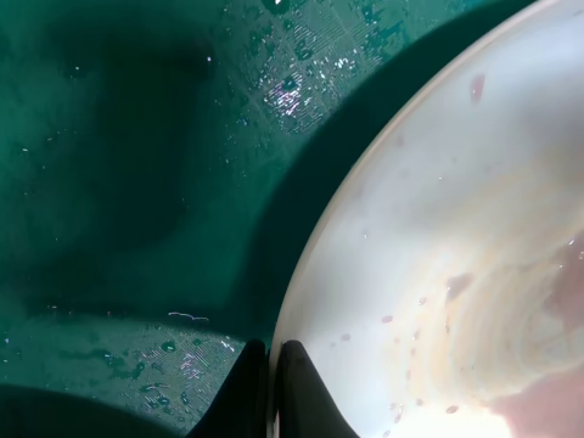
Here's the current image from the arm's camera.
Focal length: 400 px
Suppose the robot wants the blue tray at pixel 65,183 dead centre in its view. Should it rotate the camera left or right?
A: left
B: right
A
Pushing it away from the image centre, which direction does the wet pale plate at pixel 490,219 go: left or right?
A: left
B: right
B
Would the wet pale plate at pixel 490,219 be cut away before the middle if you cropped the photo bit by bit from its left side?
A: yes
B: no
B
